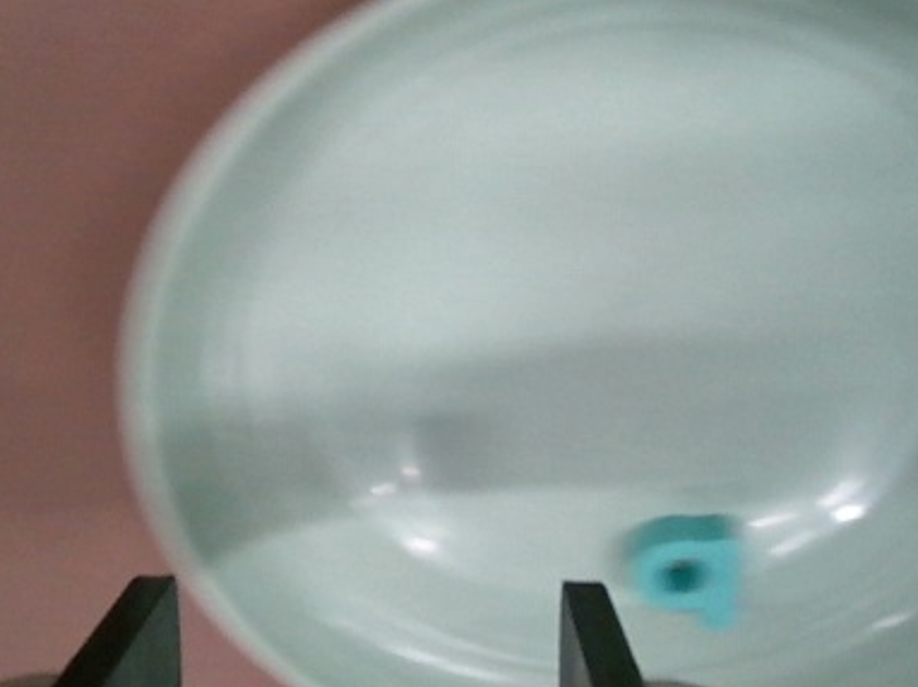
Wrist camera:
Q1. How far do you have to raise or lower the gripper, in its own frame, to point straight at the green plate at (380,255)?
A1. up: 6.3 centimetres

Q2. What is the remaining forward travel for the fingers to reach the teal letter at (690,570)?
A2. 5.5 centimetres

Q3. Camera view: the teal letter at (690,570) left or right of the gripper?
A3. right

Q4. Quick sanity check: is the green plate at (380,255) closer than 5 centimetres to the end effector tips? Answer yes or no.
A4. no

